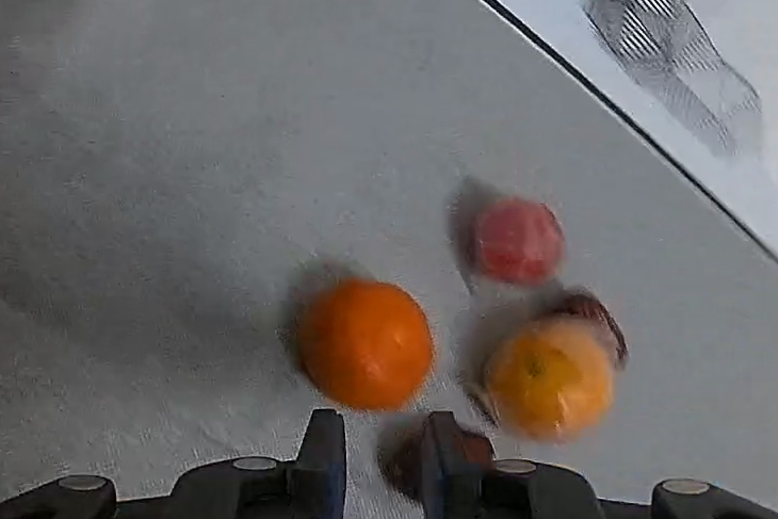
Jaw opening for the red fruit located at column 515, row 239 (cm)?
Answer: ~3.1 centimetres
what depth is the red fruit located at column 515, row 239 at
[cm]
Answer: ~25.8 centimetres
